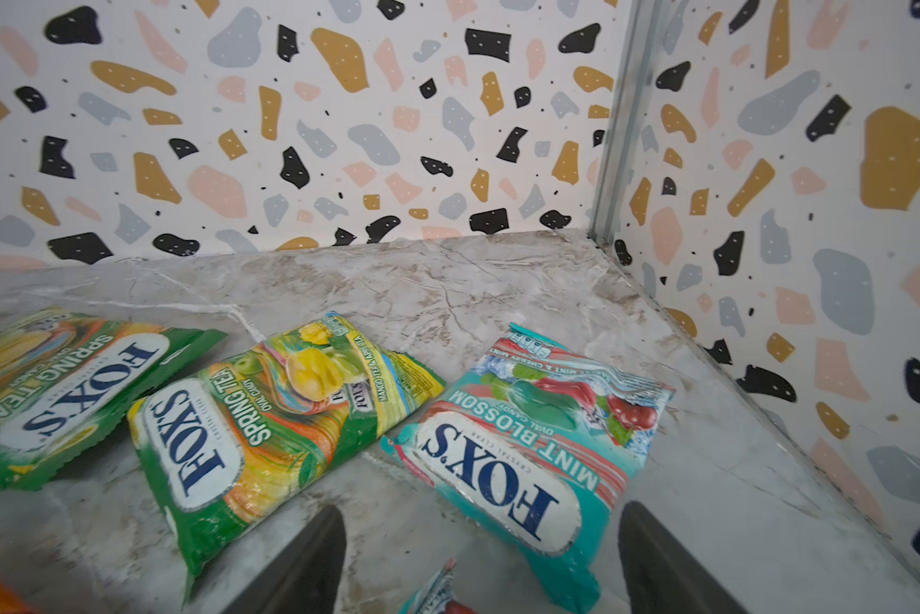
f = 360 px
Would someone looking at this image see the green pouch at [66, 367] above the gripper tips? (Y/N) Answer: Y.
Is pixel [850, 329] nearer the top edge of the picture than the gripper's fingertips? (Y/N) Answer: Y.
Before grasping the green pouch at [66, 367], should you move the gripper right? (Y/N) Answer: N.
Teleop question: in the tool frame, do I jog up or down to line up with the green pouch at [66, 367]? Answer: It's down.
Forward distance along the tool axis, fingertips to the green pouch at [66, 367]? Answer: About 14.8 cm along the axis.
